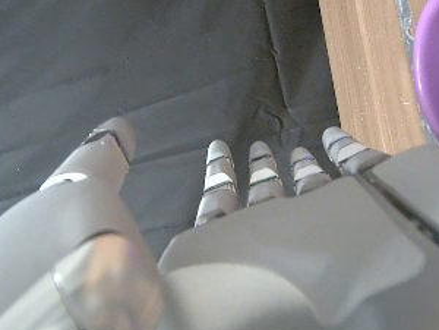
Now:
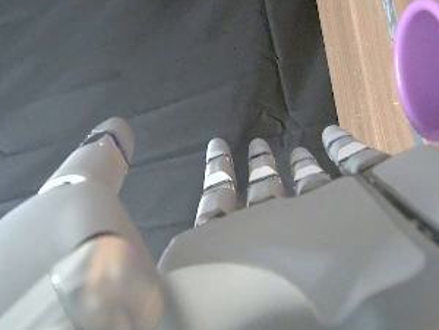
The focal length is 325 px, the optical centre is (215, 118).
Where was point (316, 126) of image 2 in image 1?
[316, 124]
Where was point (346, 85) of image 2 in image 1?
[348, 81]
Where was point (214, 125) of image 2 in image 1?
[209, 122]
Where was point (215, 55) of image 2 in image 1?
[210, 47]
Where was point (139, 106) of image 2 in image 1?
[130, 102]
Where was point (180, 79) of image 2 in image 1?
[173, 74]
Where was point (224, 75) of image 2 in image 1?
[219, 69]
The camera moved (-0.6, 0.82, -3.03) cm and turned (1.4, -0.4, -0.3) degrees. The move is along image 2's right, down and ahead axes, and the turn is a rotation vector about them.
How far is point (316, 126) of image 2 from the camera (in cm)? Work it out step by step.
Same point in image 1: (316, 124)
Lens distortion: small
Without the rotation = (316, 124) rotated by (-1.4, 0.4, 0.3) degrees = (319, 133)
Shift in y = 133 - 126 = 7 px, too small to triangulate
Estimated depth ~ 53.9 cm
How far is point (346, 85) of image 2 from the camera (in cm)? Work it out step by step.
Same point in image 1: (348, 81)
Lens distortion: small
Without the rotation = (348, 81) rotated by (-1.4, 0.4, 0.3) degrees = (350, 90)
Shift in y = 90 - 85 = 5 px, too small to triangulate
Estimated depth ~ 44.9 cm
